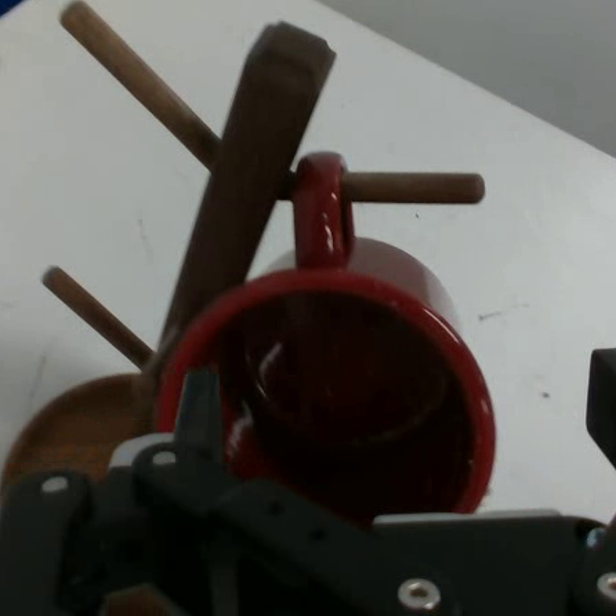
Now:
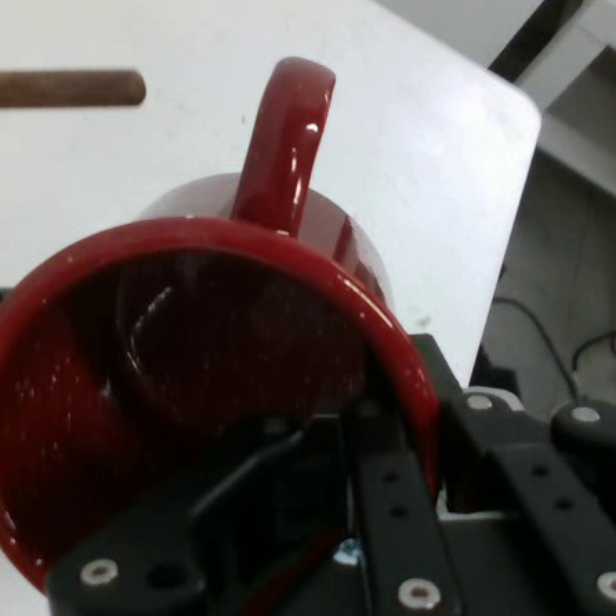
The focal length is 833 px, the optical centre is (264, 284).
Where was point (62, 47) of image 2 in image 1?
hidden
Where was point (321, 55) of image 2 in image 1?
[476, 157]
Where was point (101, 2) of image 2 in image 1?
hidden
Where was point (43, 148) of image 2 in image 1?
hidden
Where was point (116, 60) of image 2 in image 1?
hidden
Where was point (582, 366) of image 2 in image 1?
out of view
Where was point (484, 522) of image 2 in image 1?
on the gripper
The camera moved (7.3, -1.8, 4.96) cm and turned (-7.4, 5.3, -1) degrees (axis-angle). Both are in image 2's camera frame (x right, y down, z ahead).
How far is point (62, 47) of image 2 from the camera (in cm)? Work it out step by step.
In image 1: hidden, so can't triangulate
Depth by eye ~ 56.8 cm
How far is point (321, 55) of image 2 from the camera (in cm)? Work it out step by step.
In image 1: (476, 157)
Lens distortion: small
Without the rotation = (476, 157) rotated by (7.4, -5.3, 1) degrees = (403, 51)
Shift in x = 403 - 321 = 82 px
Pixels from centre = 403 - 264 = 139 px
Depth = (focal length * move right - pixels from centre * move ahead) / shift = (833 * 7.3 - 139 * 4.96) / 82 = (6080.9 - 689.44) / 82 = 5391.46 / 82 = 65.7 cm
